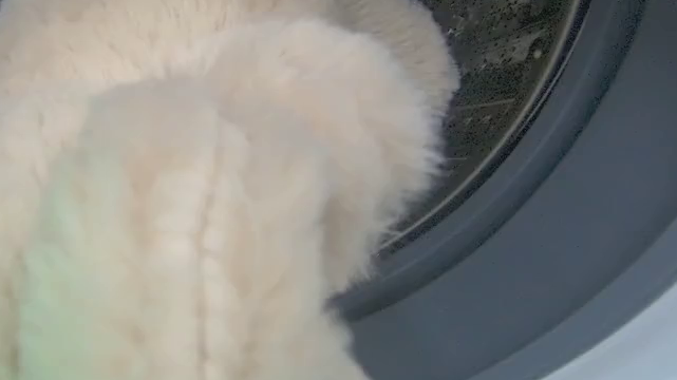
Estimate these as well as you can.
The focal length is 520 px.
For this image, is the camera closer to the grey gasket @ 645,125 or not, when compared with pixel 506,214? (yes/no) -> yes
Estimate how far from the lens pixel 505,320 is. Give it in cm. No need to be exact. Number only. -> 23
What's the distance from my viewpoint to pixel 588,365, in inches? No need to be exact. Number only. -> 9
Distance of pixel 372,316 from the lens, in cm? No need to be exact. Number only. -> 27
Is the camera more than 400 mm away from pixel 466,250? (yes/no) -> no
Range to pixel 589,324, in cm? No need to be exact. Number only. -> 21
